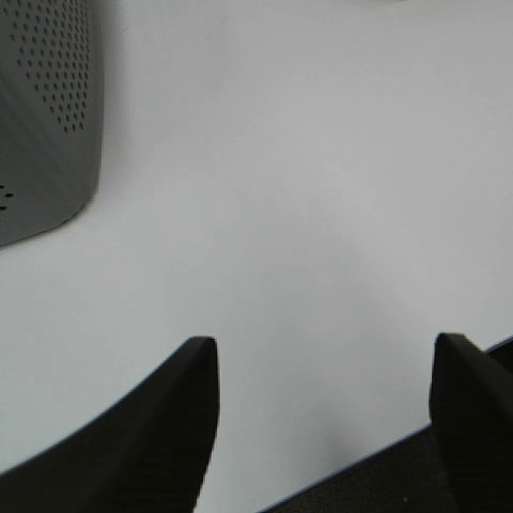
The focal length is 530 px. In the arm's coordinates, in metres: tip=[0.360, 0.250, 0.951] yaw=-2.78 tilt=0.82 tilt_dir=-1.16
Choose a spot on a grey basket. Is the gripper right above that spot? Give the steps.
Grey basket: pixel (31, 119)
Going straight down, the gripper lands at: (332, 449)
Offset right in the image ~ -0.183 m
Offset up in the image ~ 0.181 m
Image right, in the arm's axes = (cos(yaw), sin(yaw)) = (cos(-2.78), sin(-2.78)) = (-0.935, -0.354)
Image up, in the arm's axes = (-sin(yaw), cos(yaw)) = (0.354, -0.935)
Move = offset right * image right + offset up * image up = -0.183 * (-0.935, -0.354) + 0.181 * (0.354, -0.935) = (0.235, -0.104) m
New position = tip + move = (0.360, 0.250) + (0.235, -0.104) = (0.595, 0.146) m
Length of the move = sqrt(0.235**2 + (-0.104)**2) = 0.257 m
Lined up (within 0.02 m)? 0.257 >= 0.02, so no
